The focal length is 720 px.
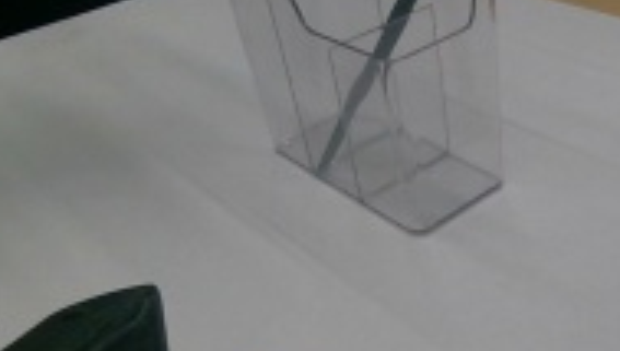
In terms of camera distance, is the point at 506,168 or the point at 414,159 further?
the point at 506,168

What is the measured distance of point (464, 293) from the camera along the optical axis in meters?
0.287

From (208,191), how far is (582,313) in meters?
0.208

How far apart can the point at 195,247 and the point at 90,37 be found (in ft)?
1.044

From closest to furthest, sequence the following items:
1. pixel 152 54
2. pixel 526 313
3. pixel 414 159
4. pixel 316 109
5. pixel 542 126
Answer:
1. pixel 526 313
2. pixel 414 159
3. pixel 316 109
4. pixel 542 126
5. pixel 152 54

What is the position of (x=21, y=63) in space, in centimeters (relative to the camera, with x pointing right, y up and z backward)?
(-20.6, 7.9, -58.8)

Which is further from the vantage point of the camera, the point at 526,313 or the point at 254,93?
the point at 254,93

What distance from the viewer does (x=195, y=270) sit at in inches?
13.29

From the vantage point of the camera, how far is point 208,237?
0.357m

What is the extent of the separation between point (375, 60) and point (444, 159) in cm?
5.9

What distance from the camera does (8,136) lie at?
489mm

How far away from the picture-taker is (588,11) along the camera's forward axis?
49.9cm

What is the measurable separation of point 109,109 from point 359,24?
0.203m

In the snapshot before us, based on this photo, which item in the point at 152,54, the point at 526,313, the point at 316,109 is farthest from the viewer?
the point at 152,54

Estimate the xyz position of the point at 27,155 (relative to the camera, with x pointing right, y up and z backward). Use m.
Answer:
(-0.161, 0.009, -0.462)

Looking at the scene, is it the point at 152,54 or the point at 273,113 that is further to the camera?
the point at 152,54

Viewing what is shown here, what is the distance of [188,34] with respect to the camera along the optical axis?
1.927 feet

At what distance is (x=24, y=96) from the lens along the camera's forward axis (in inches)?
21.15

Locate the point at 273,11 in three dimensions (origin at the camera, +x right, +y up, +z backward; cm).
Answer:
(-1.4, 7.2, -33.5)

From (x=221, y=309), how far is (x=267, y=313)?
0.021 m

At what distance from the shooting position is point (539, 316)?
0.266 meters

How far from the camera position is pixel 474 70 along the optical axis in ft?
0.984

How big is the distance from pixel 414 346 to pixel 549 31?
0.979ft
